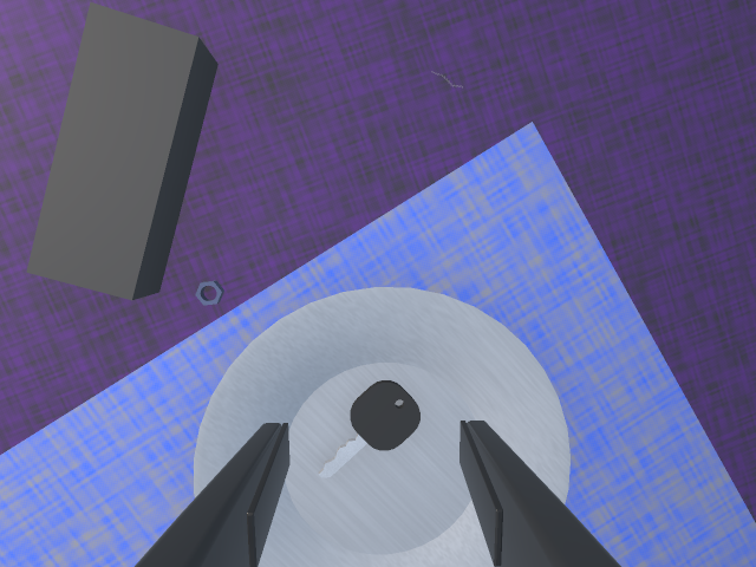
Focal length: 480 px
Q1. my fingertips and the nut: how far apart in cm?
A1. 11.6

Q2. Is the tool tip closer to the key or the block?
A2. key

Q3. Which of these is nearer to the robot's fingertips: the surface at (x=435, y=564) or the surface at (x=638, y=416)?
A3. surface at (x=435, y=564)

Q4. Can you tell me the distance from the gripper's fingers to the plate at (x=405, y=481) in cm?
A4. 10.8

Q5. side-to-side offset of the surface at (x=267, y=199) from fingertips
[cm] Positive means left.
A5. 4.5

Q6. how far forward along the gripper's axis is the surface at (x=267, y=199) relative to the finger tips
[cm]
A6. 9.5

